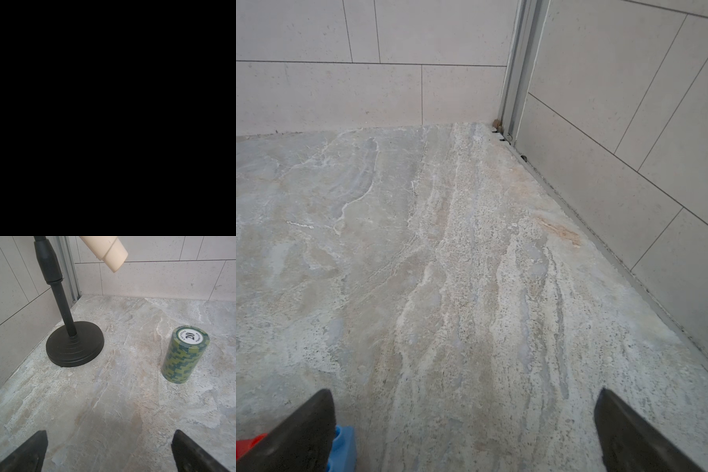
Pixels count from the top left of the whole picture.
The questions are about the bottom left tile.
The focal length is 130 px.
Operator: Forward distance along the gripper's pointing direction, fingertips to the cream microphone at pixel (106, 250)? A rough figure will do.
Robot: Around 12 centimeters forward.
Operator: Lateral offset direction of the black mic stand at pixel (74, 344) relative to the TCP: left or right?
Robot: Left for the black mic stand at pixel (74, 344).
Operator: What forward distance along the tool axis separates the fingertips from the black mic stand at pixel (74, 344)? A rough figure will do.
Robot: Around 17 centimeters forward.
